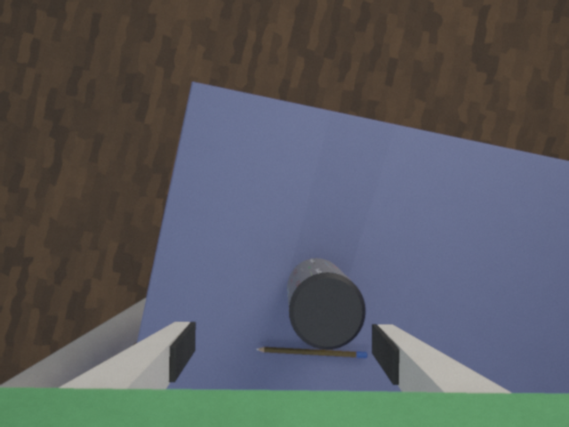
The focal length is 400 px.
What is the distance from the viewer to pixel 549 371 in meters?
0.457

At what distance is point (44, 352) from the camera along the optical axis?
1.276 m

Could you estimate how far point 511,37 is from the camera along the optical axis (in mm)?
1287

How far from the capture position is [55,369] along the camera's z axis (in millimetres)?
694

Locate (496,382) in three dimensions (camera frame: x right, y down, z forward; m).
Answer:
(0.245, 0.194, 0.456)

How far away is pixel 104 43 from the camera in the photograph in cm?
128.2

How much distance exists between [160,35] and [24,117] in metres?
0.515

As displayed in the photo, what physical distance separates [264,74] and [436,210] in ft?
3.182

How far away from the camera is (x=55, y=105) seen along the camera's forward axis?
4.199 feet

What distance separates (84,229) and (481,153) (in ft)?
3.957

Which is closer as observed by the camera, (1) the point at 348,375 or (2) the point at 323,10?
(1) the point at 348,375

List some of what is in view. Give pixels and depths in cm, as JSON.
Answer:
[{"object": "pencil", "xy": [314, 352], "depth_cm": 44.9}, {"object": "can", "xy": [324, 304], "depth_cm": 33.4}]

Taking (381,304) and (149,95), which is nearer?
(381,304)

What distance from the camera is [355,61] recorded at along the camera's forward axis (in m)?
1.285

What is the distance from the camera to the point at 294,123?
1.499 feet

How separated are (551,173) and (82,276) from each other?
1.288 m

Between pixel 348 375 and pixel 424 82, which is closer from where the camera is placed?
pixel 348 375

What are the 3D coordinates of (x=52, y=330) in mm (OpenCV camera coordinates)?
(-747, 377, 1276)
